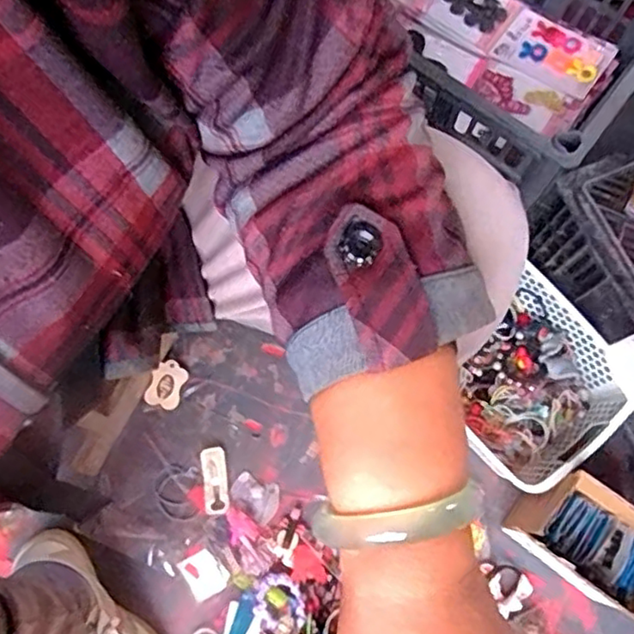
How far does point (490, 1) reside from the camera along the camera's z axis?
2.892 ft

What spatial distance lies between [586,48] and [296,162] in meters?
0.73

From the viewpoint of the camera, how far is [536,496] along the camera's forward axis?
0.67 meters

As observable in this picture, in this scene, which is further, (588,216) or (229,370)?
(229,370)

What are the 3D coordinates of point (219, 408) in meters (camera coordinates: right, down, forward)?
(-0.122, 0.115, 0.788)

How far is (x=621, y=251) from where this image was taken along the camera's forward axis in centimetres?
66.3

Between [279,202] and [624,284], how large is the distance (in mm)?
506

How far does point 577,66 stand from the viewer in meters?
0.82

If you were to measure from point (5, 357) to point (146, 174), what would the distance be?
0.312 feet

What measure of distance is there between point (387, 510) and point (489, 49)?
79.2cm

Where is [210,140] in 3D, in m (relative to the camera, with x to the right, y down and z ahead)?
(-0.050, -0.084, 0.298)

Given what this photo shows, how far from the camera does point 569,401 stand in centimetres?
77.8

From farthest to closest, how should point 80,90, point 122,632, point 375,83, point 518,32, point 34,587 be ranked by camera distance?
point 518,32, point 122,632, point 34,587, point 375,83, point 80,90

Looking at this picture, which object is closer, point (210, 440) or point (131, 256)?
point (131, 256)

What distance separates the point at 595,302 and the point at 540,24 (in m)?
0.41

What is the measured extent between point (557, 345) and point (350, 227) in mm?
570

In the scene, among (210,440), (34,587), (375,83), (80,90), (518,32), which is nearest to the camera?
(80,90)

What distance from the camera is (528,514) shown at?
2.159 ft

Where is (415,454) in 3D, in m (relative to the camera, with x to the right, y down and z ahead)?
(0.040, 0.056, 0.254)

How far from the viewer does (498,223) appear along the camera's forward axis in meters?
0.35

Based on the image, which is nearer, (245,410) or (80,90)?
(80,90)

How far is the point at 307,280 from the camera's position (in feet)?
0.91

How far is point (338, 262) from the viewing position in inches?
10.37
